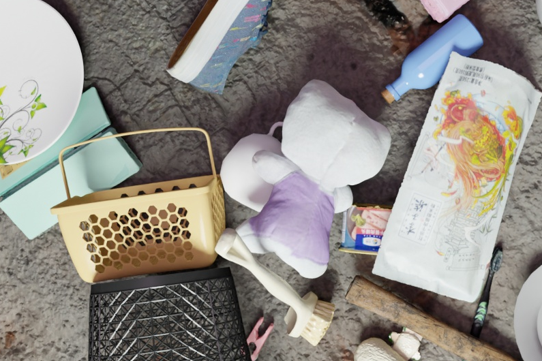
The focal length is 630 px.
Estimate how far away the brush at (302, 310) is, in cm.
68.7
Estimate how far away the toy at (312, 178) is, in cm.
69.8
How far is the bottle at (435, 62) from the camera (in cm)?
74.9
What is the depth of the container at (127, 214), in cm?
75.9
